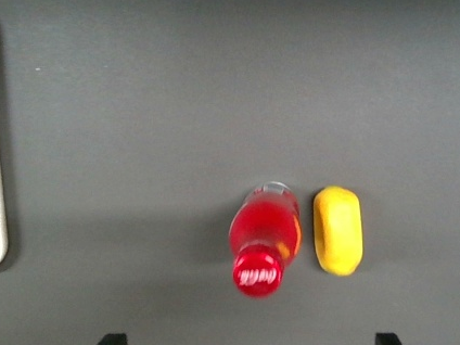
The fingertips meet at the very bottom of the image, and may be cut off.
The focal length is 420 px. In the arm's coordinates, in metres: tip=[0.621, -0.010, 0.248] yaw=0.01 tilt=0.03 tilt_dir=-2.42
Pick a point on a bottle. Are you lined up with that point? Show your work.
Bottle: at (266, 229)
Going straight down, the gripper lands at: (258, 278)
Error right in the picture ~ 0.002 m
Error up in the picture ~ 0.018 m
Picture right, in the arm's axes = (cos(yaw), sin(yaw)) = (cos(0.01), sin(0.01)) = (1.000, 0.010)
Picture up, in the arm's axes = (-sin(yaw), cos(yaw)) = (-0.010, 1.000)
Move = error right * picture right + error up * picture up = 0.002 * (1.000, 0.010) + 0.018 * (-0.010, 1.000) = (0.002, 0.018) m
Target = tip + move = (0.621, -0.010) + (0.002, 0.018) = (0.623, 0.008) m
Length of the move = sqrt(0.002**2 + 0.018**2) = 0.018 m
Lined up (within 0.02 m)? 0.018 < 0.02, so yes
